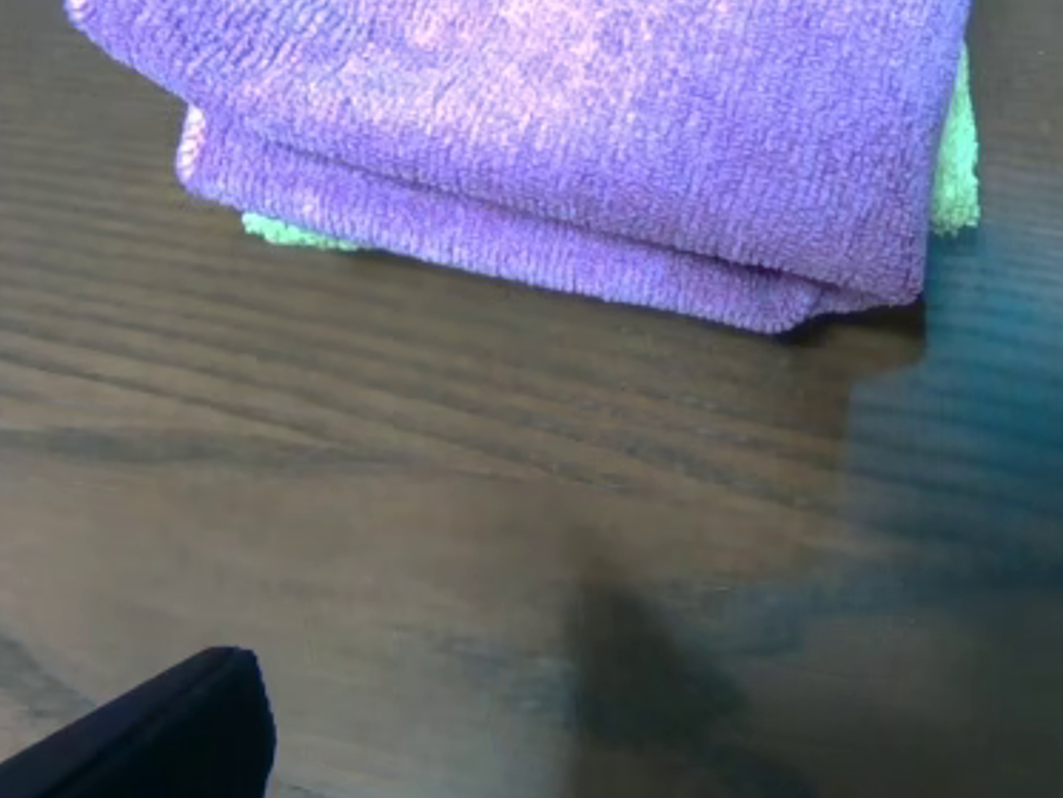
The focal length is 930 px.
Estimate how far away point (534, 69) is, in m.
0.15
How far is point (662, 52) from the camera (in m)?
0.15
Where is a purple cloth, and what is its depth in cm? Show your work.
Position in the image: (562, 69)
Endpoints: (166, 88), (950, 88)
Size in the image = 950 − 166 = 784 px
Real size ≈ 13.5 cm
Distance from the camera = focal length × real size / size in the image = 930 × 13.5 / 784 = 16.0 cm
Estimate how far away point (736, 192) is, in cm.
15.1
